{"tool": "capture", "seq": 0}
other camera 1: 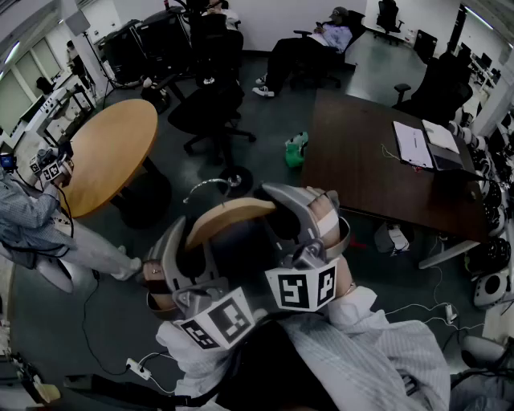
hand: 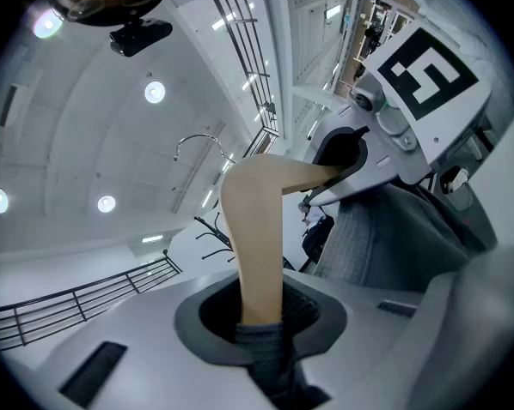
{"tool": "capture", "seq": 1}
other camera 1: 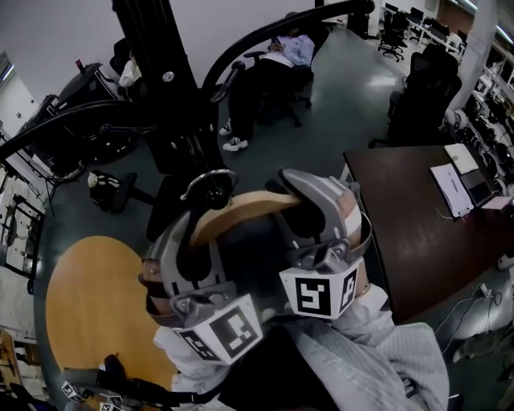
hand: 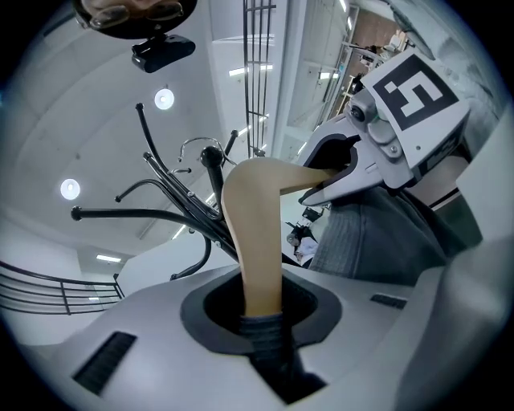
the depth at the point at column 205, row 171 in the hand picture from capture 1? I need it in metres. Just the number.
5.99
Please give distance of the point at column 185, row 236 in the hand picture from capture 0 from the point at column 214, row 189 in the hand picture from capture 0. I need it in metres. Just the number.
4.55
